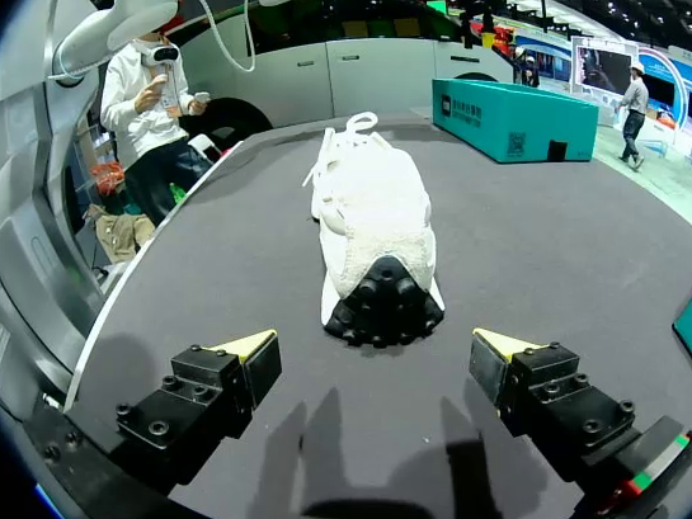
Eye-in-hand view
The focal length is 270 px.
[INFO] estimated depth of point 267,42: 186cm
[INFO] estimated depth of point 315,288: 24cm
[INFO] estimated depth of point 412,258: 14cm
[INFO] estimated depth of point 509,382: 7cm
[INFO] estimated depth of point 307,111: 232cm
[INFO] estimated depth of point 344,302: 17cm
